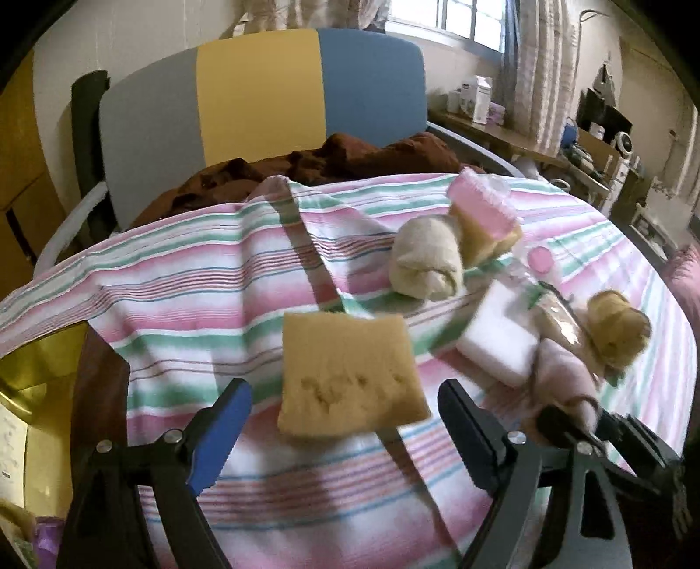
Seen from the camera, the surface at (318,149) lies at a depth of 70.9 centimetres.
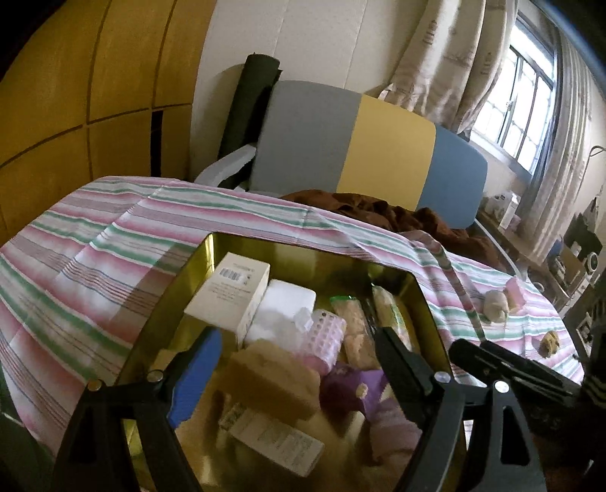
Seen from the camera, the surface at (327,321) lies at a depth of 22.8 centimetres.
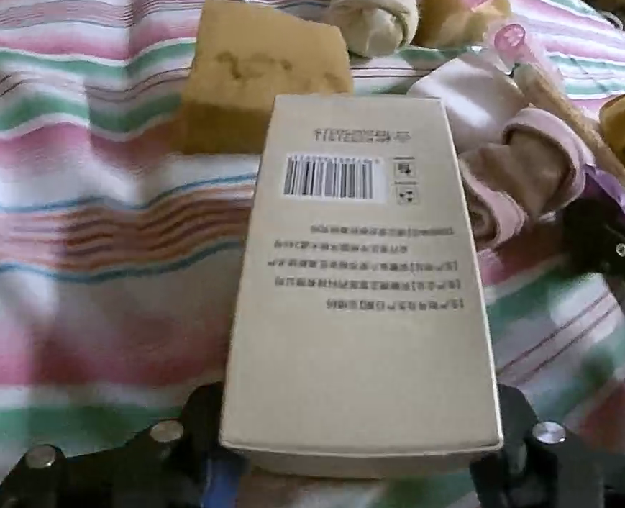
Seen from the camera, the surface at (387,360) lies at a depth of 8.0 centimetres.
